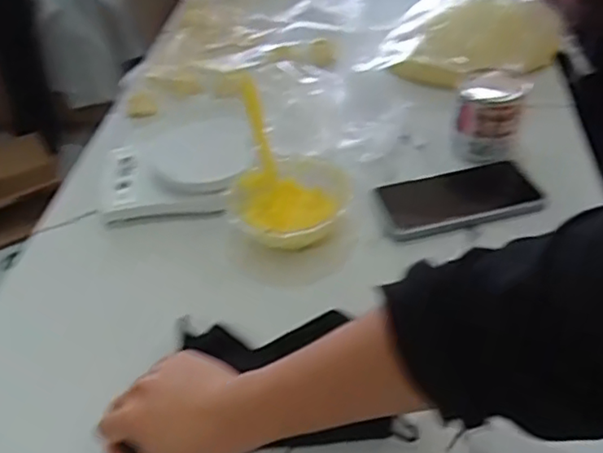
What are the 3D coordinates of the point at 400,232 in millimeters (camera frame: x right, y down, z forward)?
(97, 6, 612)

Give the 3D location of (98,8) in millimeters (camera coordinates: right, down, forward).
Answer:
(-578, -618, 1760)

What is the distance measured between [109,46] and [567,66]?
1435 millimetres

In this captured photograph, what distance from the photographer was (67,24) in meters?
1.806

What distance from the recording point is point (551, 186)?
0.638 metres

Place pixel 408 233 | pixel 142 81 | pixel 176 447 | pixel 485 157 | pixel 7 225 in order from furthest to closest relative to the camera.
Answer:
pixel 7 225 → pixel 142 81 → pixel 485 157 → pixel 408 233 → pixel 176 447

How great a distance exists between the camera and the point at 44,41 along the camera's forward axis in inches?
73.75

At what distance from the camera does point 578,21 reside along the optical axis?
0.961 m

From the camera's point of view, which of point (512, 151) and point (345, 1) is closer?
point (512, 151)

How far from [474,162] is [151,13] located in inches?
39.77

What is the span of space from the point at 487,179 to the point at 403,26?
0.967 feet

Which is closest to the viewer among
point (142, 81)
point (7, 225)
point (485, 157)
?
point (485, 157)

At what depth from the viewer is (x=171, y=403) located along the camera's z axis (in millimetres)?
437

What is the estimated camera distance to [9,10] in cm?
180.5

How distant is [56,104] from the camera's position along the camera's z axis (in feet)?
6.666

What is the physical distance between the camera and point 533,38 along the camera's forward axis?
2.566 ft

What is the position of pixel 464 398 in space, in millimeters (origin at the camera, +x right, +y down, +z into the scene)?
(92, 98, 359)

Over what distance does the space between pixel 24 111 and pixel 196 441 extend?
6.221 feet

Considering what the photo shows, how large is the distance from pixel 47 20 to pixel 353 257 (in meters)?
1.585

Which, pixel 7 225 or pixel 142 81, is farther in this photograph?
pixel 7 225

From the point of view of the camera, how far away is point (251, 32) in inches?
36.60

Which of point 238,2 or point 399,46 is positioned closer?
point 399,46

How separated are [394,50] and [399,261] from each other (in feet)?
1.169
